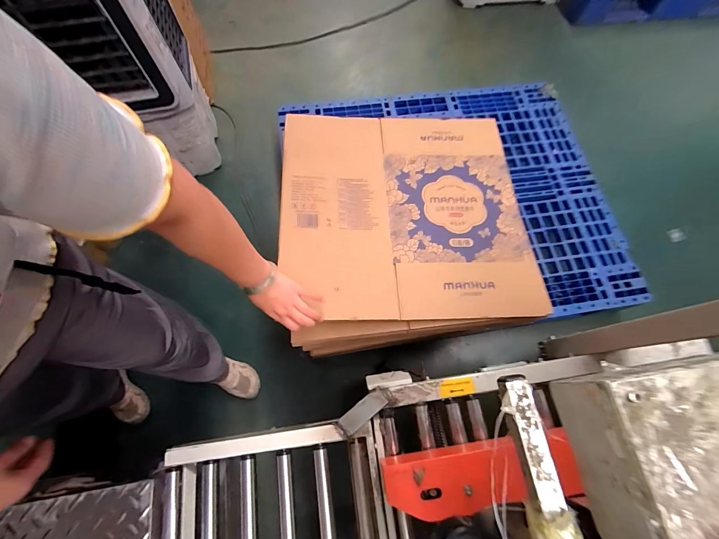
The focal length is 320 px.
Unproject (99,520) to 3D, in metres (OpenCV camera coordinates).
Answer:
(-0.491, 0.474, 0.605)

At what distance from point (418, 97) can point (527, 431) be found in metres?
1.50

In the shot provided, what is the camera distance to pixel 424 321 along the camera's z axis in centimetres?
70.6

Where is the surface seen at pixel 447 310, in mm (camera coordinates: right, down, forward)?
(193, 91, 706)

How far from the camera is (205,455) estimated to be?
25.81 inches

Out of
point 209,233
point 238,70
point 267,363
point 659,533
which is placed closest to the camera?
point 659,533

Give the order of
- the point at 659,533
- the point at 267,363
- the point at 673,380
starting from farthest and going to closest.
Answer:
1. the point at 267,363
2. the point at 673,380
3. the point at 659,533

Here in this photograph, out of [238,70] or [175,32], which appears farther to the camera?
[238,70]

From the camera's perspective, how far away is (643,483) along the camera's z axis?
0.788 feet

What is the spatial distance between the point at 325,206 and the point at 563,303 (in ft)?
3.23

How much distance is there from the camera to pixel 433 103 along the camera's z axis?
1474 millimetres

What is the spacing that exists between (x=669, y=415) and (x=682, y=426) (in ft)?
0.04

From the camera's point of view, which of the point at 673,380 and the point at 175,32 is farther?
the point at 175,32

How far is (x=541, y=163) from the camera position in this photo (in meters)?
1.41

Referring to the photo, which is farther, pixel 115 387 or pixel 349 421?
pixel 115 387

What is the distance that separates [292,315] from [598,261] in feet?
4.06

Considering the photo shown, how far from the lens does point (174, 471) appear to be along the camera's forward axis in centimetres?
65.2

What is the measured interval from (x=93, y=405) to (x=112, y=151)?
105.8cm

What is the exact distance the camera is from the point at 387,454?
651mm

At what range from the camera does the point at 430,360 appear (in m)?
1.29

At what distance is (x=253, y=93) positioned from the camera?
1606mm

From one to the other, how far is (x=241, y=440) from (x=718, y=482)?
694mm

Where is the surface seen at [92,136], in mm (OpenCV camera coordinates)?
(-184, -92, 222)
